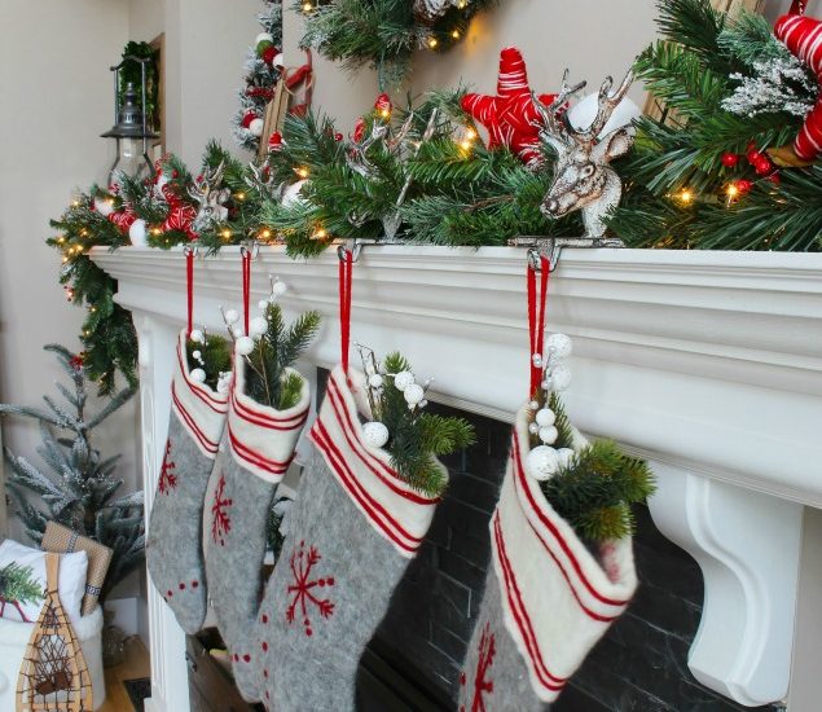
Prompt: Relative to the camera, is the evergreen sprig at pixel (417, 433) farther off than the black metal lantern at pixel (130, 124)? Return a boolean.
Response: false

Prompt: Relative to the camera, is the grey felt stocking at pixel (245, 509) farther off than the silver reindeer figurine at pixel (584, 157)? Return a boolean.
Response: true

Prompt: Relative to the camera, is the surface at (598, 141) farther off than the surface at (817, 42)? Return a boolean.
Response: true

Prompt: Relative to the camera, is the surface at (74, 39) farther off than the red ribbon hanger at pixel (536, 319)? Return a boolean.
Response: true

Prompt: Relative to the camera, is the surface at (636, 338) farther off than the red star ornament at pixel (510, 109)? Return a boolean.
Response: false

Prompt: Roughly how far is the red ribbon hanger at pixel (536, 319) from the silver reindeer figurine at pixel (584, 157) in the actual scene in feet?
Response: Around 0.6 ft, point to point.

